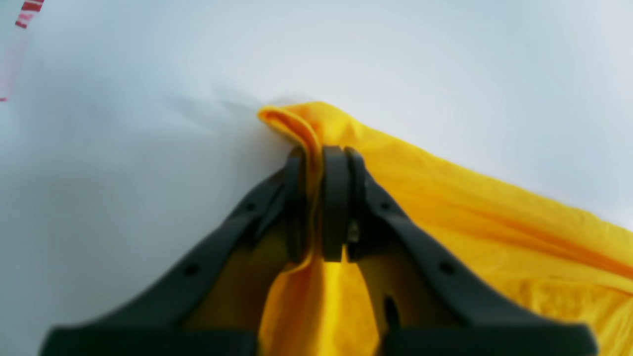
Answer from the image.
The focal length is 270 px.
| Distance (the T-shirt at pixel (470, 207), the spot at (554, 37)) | 0.142 m. |
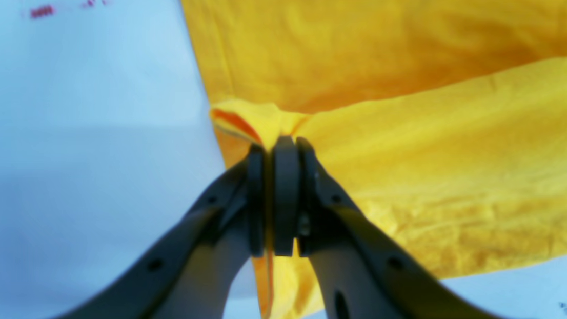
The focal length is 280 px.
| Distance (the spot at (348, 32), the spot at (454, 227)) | 0.145 m. |
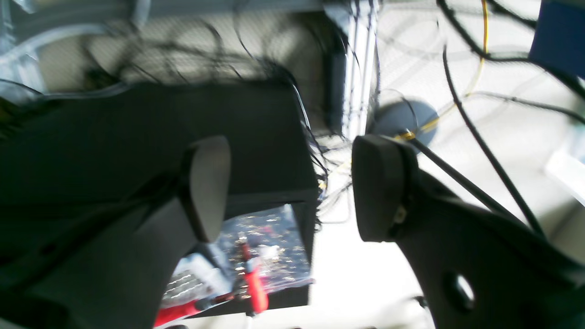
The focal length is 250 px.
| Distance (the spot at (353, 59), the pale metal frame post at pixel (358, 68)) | 0.016 m. |
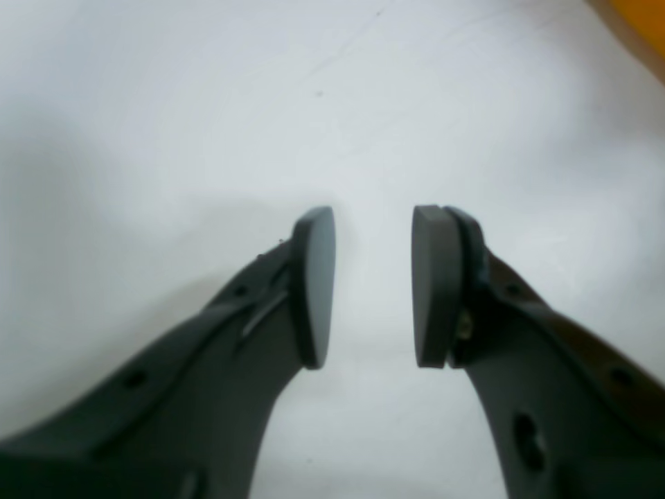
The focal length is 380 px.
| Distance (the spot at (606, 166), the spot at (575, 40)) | 0.055 m. |
